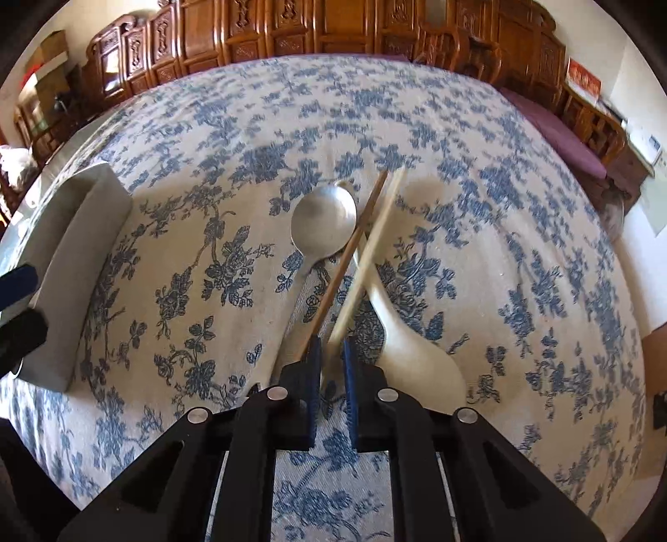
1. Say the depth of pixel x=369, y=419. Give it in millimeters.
About 70 millimeters.
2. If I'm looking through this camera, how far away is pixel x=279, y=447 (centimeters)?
About 6.4 centimeters.
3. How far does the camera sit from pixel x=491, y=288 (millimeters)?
About 148 millimeters.
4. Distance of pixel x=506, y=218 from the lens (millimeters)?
About 179 millimeters.
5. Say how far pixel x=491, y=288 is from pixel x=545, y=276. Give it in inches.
About 2.6 inches.
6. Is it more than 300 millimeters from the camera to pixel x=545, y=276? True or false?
False.
